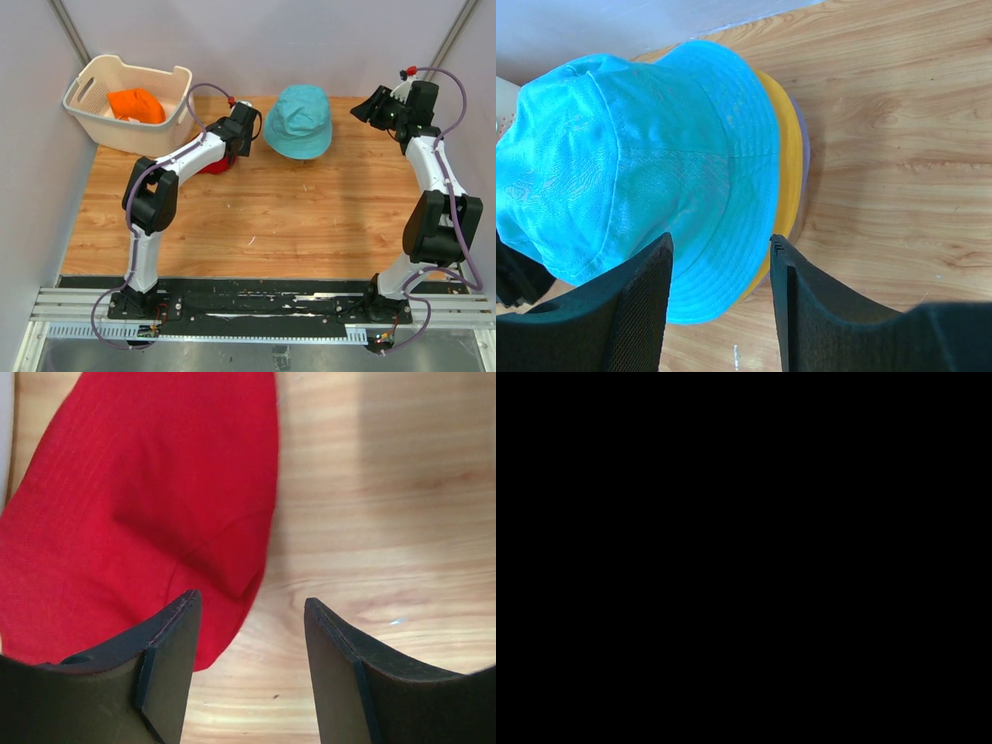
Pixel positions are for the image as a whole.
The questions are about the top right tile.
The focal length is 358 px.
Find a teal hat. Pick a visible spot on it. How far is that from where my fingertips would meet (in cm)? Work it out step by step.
Where the fingertips would meet: pixel (722, 244), depth ≈ 14.9 cm
Teal hat: pixel (637, 166), depth ≈ 20.3 cm
Ahead = object depth − fingertip depth = 20.3 − 14.9 = 5.4 cm
Right of the fingertips ≈ -5.1 cm
Down from the fingertips ≈ -3.7 cm
Straight-line distance = √(ahead² + right² + down²) = √(5.4² + (-5.1)² + (-3.7)²) = 8.3 cm
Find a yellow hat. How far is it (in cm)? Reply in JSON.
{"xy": [788, 166], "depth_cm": 28.6}
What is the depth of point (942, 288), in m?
0.293
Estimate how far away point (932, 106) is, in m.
0.324
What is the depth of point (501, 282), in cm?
36.7
